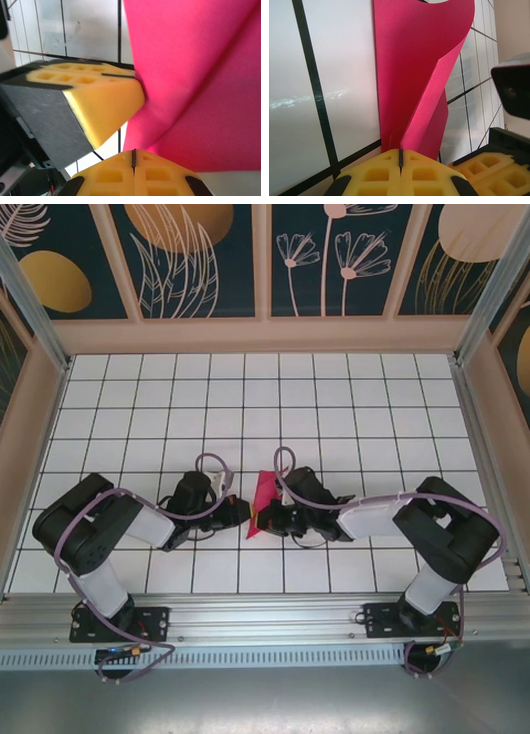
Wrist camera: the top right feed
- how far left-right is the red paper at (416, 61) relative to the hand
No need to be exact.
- right: 1 cm
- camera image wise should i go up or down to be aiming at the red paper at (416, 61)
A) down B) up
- B)
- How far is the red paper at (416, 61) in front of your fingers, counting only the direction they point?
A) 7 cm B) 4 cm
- B)
